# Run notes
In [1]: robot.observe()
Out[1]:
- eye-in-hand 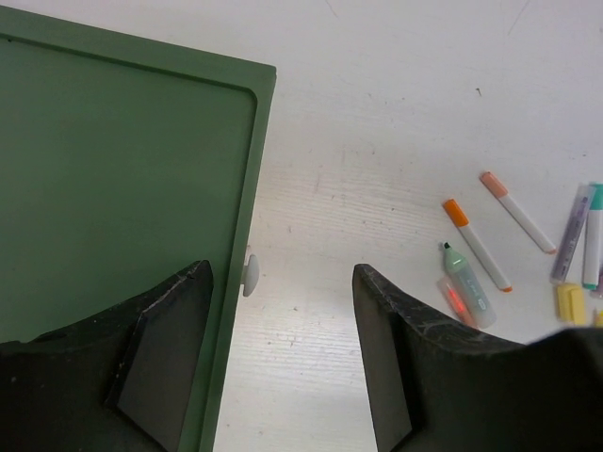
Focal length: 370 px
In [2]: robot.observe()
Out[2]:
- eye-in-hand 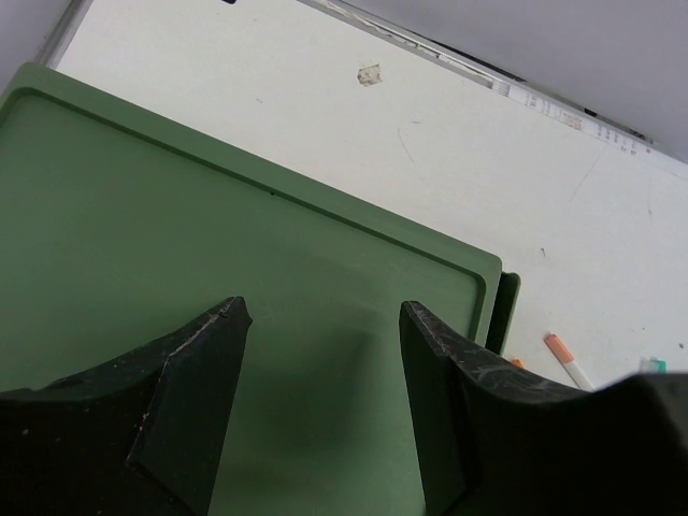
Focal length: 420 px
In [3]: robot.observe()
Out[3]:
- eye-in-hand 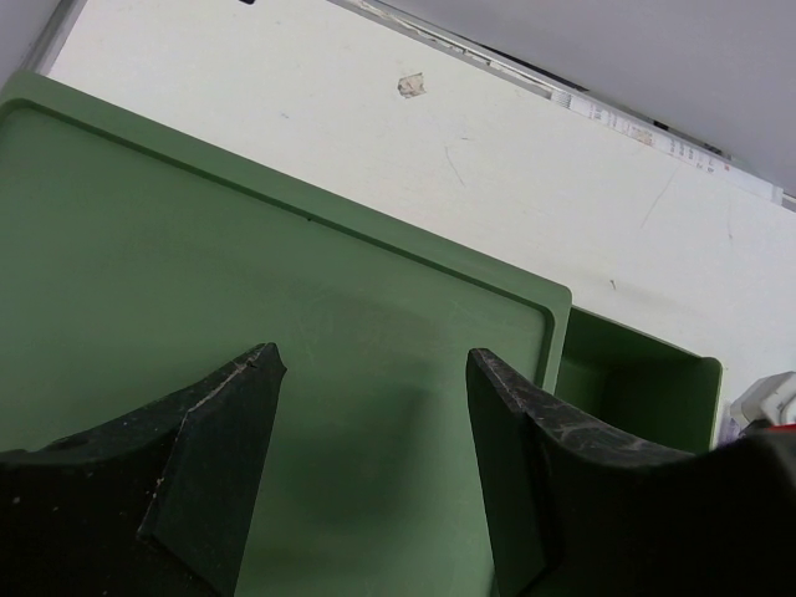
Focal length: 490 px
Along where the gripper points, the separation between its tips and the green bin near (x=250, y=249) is 3 cm.
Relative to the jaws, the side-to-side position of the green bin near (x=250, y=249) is 4 cm left.
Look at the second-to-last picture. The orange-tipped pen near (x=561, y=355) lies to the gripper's right.
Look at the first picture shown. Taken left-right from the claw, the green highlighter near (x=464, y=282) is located 19 cm right.
